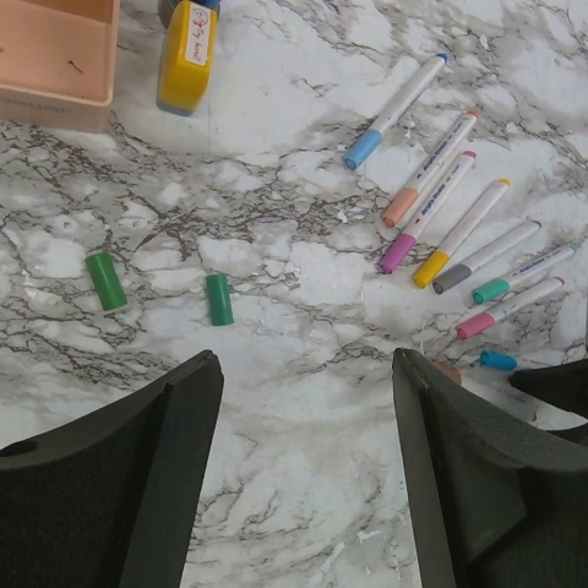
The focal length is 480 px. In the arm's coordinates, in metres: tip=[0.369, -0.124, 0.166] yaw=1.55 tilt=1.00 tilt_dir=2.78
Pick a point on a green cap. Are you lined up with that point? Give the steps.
Green cap: pixel (497, 287)
Where the gripper would land, going straight down: (194, 342)
Offset right in the image ≈ 0.235 m
Offset up in the image ≈ 0.040 m
Image right, in the arm's axes = (cos(yaw), sin(yaw)) = (cos(1.55), sin(1.55)) = (0.021, 1.000)
Image up, in the arm's axes = (-sin(yaw), cos(yaw)) = (-1.000, 0.021)
Move = offset right × image right + offset up × image up = 0.235 × (0.021, 1.000) + 0.040 × (-1.000, 0.021) = (-0.035, 0.236) m
Goal = tip + move = (0.369, -0.124) + (-0.035, 0.236) = (0.334, 0.112) m
Length of the move = √((-0.035)² + 0.236²) = 0.239 m
Lined up (within 0.02 m)? 0.239 ≥ 0.02, so no
